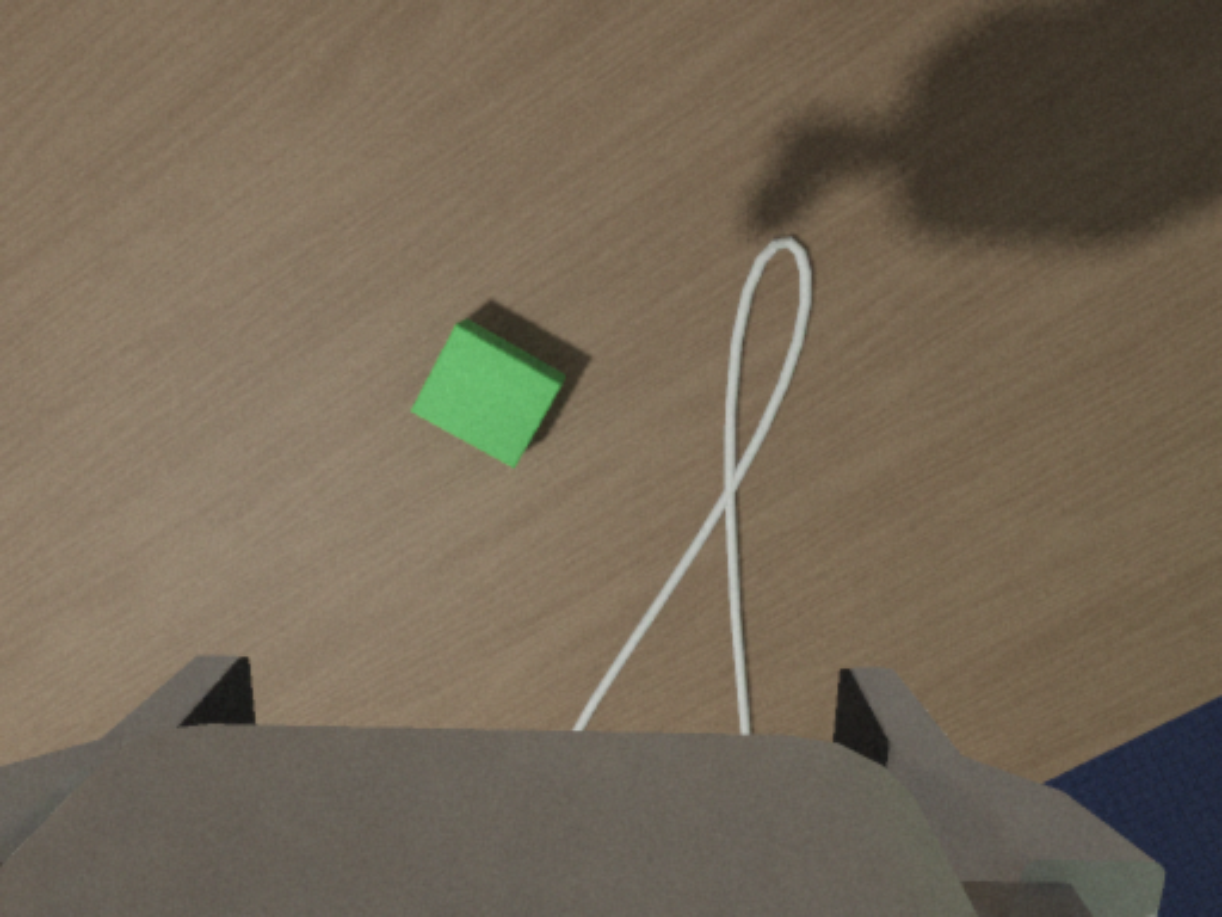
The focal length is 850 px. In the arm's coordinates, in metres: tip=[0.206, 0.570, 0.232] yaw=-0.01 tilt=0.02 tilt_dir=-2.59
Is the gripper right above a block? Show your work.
Block: at (488, 392)
Spot straight below the gripper: (594, 421)
Error right in the picture ~ -0.038 m
Error up in the picture ~ 0.015 m
Picture right, in the arm's axes = (cos(yaw), sin(yaw)) = (cos(-0.01), sin(-0.01)) = (1.000, -0.010)
Picture up, in the arm's axes = (-sin(yaw), cos(yaw)) = (0.010, 1.000)
Move = error right * picture right + error up * picture up = -0.038 * (1.000, -0.010) + 0.015 * (0.010, 1.000) = (-0.038, 0.015) m
Goal = tip + move = (0.206, 0.570) + (-0.038, 0.015) = (0.168, 0.585) m
Length of the move = sqrt((-0.038)**2 + 0.015**2) = 0.041 m
Lined up (within 0.02 m)? 0.041 >= 0.02, so no
